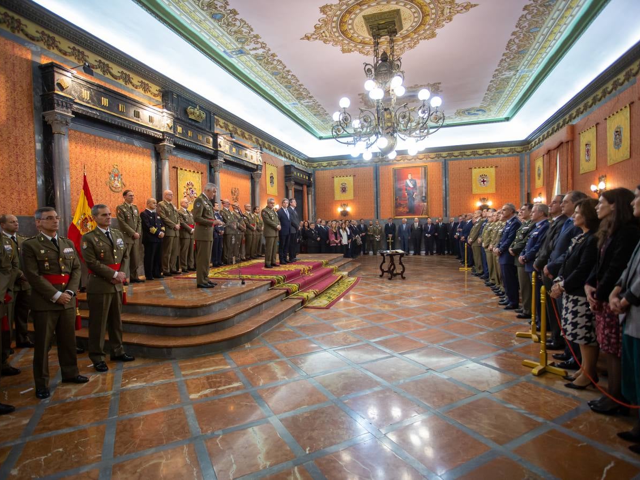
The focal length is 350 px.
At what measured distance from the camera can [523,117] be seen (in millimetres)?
13081

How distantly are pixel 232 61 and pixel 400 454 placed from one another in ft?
27.4

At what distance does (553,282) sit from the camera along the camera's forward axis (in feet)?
10.7

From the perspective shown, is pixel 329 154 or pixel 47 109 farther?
pixel 329 154

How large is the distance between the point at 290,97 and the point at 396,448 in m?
10.3

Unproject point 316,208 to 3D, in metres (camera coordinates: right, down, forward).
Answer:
(-0.19, -1.55, 17.22)

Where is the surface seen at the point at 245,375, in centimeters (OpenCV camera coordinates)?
(-67, 121, 315)

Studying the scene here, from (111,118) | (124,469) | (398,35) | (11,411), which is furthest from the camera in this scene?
(398,35)

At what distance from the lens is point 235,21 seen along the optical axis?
21.3 feet

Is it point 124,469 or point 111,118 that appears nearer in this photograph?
point 124,469

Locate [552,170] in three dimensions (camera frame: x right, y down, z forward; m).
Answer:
(7.26, -2.18, 11.29)

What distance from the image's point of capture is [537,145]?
43.5 ft

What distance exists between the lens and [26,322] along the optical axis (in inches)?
162

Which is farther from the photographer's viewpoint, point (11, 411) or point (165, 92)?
point (165, 92)

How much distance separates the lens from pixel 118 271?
3.39m

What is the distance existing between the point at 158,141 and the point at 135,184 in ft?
3.49

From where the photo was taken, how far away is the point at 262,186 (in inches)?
470

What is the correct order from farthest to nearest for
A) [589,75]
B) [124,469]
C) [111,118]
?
[589,75]
[111,118]
[124,469]

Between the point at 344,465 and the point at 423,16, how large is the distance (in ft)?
24.2

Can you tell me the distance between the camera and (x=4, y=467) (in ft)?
6.23

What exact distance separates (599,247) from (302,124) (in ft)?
39.4

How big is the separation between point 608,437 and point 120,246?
13.4 feet

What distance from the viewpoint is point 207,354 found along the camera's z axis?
145 inches
